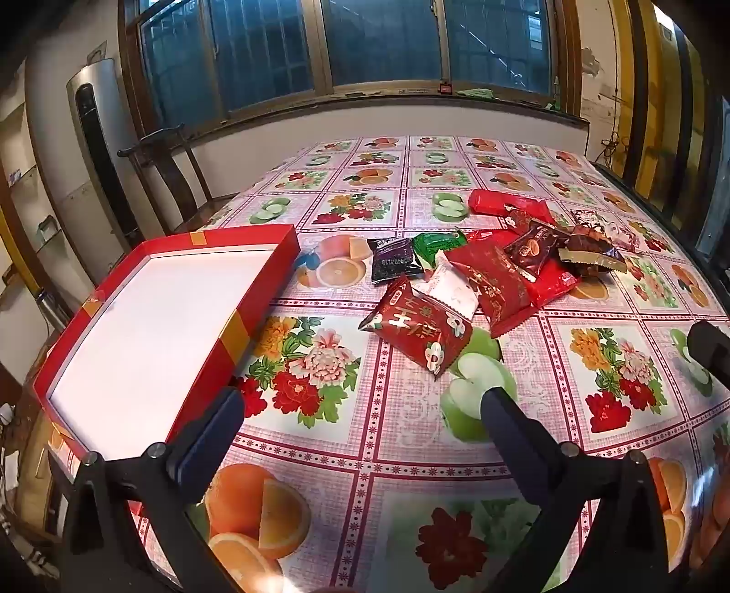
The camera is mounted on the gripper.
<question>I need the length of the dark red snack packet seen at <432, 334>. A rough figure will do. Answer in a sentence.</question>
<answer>The estimate for the length of the dark red snack packet seen at <432, 334> is 6 cm.</answer>
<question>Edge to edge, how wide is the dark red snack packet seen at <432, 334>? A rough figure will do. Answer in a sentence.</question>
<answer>The real width of the dark red snack packet seen at <432, 334> is roughly 4 cm.</answer>
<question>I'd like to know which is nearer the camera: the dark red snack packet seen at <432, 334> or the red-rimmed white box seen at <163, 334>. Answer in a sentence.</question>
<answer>Out of the dark red snack packet seen at <432, 334> and the red-rimmed white box seen at <163, 334>, closest to the camera is the dark red snack packet.</answer>
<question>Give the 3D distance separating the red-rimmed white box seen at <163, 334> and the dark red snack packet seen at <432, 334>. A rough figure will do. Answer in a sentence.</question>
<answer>The actual distance between the red-rimmed white box seen at <163, 334> and the dark red snack packet seen at <432, 334> is close to 22 cm.</answer>
